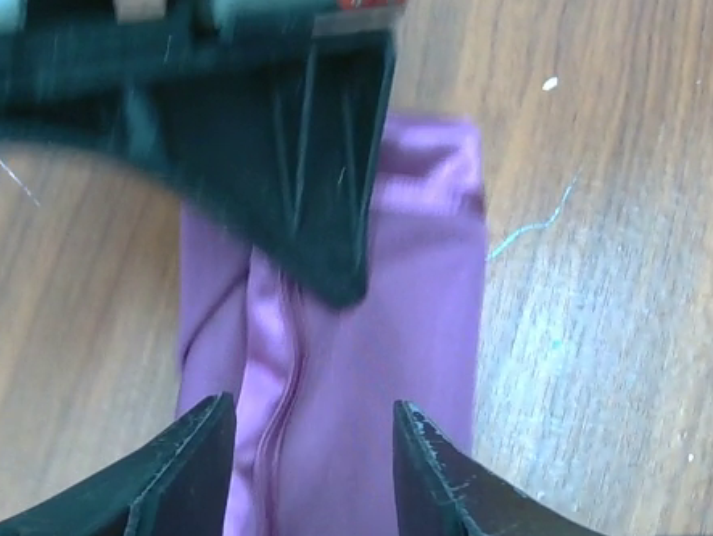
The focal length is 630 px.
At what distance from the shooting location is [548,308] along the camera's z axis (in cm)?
20.4

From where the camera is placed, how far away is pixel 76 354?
0.661ft

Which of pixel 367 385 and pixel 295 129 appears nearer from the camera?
pixel 295 129

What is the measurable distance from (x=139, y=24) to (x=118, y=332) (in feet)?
0.38

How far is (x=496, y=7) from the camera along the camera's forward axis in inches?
9.18

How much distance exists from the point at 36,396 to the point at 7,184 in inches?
2.97

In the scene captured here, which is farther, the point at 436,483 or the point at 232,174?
the point at 232,174

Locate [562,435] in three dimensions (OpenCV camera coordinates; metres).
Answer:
(0.064, 0.052, 0.193)

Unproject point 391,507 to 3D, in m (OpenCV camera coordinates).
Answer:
(0.011, 0.073, 0.186)

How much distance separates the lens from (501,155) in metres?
0.22

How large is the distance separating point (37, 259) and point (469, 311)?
0.14m

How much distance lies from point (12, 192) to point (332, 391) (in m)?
0.13

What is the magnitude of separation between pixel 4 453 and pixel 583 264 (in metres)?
0.20

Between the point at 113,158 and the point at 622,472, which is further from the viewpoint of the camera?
the point at 622,472

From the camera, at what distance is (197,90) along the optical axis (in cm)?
13.6

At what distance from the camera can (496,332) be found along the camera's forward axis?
202mm

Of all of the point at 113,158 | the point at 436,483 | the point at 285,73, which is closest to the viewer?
the point at 436,483

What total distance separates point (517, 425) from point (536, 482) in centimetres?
1.8

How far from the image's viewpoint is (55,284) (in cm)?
20.8

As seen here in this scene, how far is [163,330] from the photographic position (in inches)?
8.00

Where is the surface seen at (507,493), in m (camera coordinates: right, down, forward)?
(0.022, 0.033, 0.090)

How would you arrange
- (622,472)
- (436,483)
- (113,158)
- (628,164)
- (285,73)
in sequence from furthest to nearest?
1. (628,164)
2. (622,472)
3. (285,73)
4. (113,158)
5. (436,483)

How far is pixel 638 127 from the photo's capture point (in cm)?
22.0
